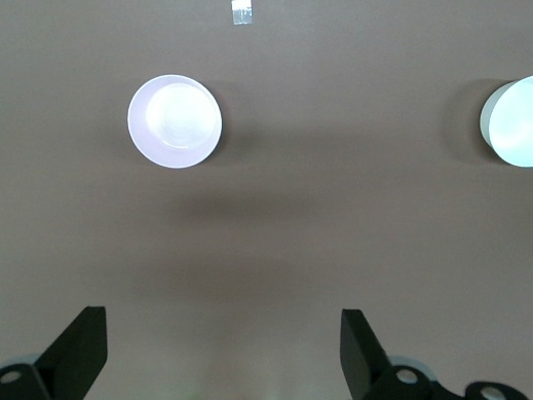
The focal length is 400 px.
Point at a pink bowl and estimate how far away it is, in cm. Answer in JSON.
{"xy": [175, 121], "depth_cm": 55.2}
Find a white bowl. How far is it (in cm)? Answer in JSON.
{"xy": [527, 118], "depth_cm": 53.4}
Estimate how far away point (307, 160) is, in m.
0.564
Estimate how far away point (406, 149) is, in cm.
55.7
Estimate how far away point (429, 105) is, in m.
0.540
